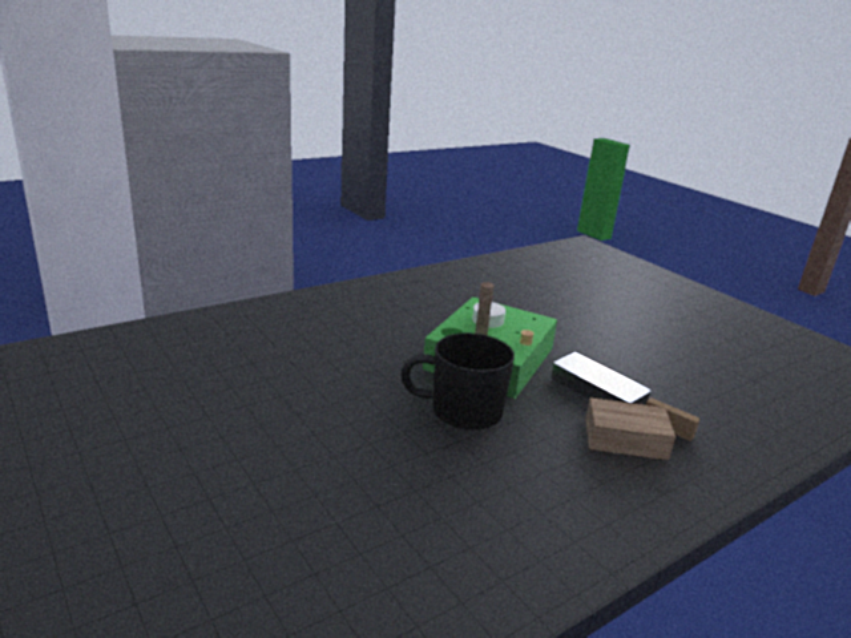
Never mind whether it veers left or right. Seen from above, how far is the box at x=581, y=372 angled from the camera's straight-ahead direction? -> 44 deg.
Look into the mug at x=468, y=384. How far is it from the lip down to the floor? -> 7.1 centimeters.
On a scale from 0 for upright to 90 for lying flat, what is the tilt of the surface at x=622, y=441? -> 0 deg.
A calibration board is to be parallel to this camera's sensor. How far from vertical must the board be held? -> 26 deg.
